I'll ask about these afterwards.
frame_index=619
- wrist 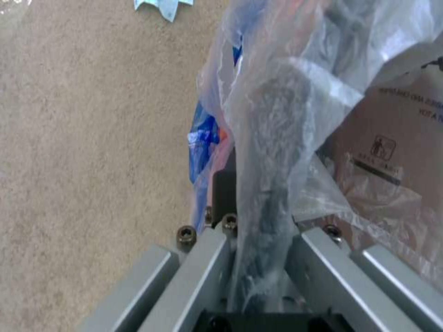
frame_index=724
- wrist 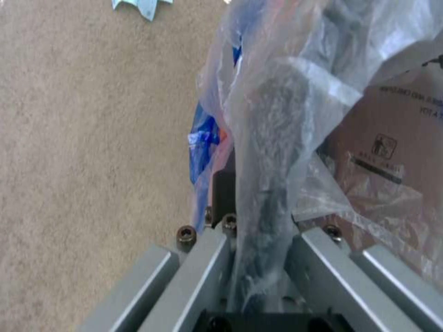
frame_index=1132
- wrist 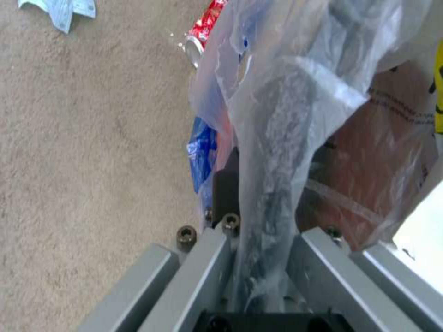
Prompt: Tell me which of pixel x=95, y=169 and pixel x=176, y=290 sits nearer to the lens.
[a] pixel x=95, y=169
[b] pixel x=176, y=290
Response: [b]

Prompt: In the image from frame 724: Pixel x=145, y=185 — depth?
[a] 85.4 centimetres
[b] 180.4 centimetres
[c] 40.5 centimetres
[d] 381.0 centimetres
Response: [c]

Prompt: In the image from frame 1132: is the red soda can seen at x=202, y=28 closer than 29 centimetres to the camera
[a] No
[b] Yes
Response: [a]

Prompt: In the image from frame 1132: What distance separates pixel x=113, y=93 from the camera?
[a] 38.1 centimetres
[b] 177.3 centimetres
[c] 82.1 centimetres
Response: [a]

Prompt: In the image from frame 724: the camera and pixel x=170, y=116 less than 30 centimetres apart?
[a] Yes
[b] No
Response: [b]

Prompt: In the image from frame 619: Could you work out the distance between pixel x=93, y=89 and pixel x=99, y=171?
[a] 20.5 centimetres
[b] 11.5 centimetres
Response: [b]

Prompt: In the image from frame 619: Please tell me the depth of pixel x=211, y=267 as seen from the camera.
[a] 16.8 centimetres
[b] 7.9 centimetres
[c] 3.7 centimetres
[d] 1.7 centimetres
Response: [b]

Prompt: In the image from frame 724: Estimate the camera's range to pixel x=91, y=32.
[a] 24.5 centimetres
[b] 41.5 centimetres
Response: [b]

